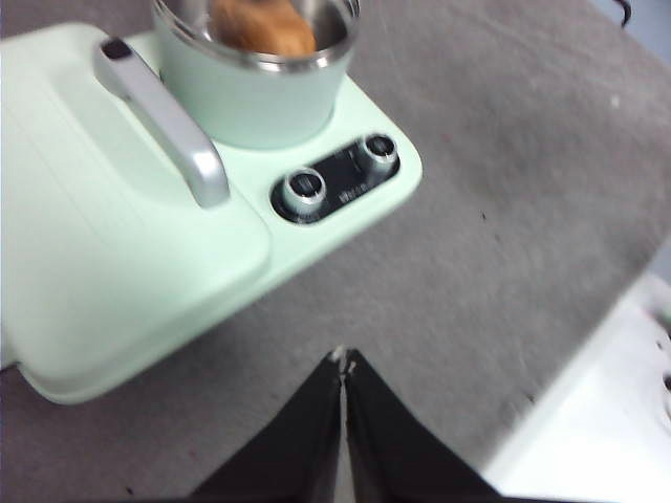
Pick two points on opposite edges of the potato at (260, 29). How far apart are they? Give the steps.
Real size ≈ 8.2 cm
Edges: (212, 29), (312, 29)
Size in pixels = 312 - 212 = 100 px
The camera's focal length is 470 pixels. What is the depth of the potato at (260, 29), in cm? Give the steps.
Depth = focal length × real size / size in pixels = 470 × 8.2 / 100 = 38.5 cm
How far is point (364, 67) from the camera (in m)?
0.57
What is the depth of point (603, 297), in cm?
49.1
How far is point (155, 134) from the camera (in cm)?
33.2
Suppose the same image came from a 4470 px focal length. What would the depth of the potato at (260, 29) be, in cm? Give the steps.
Depth = focal length × real size / size in pixels = 4470 × 8.2 / 100 = 366.5 cm
